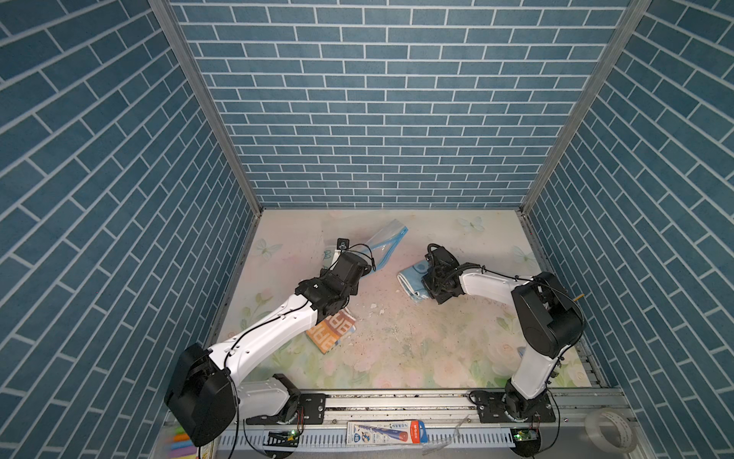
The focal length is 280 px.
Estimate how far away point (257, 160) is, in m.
1.085
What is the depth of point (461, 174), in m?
1.133
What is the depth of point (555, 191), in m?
1.077
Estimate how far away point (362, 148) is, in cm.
104.0
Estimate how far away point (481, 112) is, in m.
0.937
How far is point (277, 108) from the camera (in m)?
0.926
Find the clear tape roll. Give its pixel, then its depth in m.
(612, 430), 0.733 m
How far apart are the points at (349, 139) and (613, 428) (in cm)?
114.7
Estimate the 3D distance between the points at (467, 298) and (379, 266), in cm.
35.1
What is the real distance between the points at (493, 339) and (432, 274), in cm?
27.7
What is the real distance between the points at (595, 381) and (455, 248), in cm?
57.7
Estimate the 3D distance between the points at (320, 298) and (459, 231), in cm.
76.8
